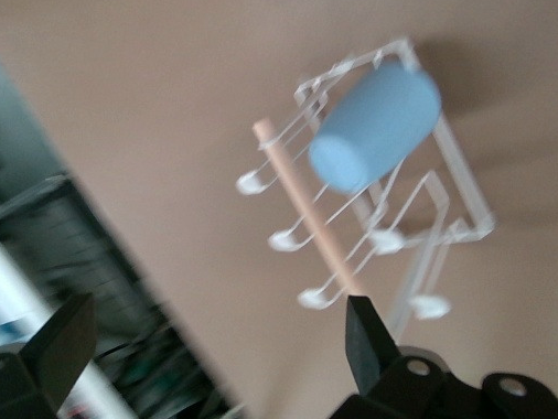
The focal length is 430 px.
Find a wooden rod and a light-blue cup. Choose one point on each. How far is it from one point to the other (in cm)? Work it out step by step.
Wooden rod: at (301, 197), depth ≈ 34.6 cm
Light-blue cup: at (387, 115), depth ≈ 33.1 cm
Offset in the image plane ≈ 9.2 cm
Depth offset = 34.6 - 33.1 = 1.5 cm
Total distance = √(offset in the image plane² + depth offset²) = √(9.2² + 1.5²) = 9.3 cm
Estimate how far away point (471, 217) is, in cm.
46.8
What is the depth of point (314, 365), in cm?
78.0
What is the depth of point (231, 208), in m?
0.690
